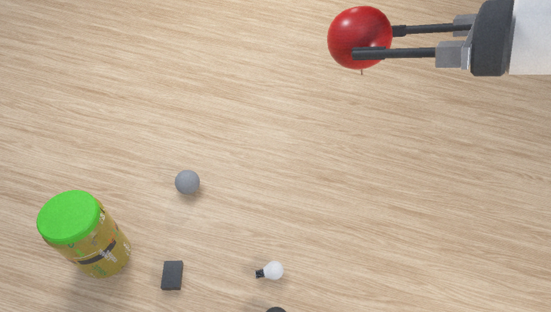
**Please tell me the depth of the jar seen at x=84, y=234 as seen from the camera. In cm, please.**
Maybe 44.3 cm.

**Please tell me the depth of the bulb seen at x=270, y=270 as seen from the camera. In cm, please.**
Maybe 54.7 cm.

**Please tell me the depth of the spot at x=427, y=242 as seen from the camera. In cm, please.**
Maybe 61.3 cm.

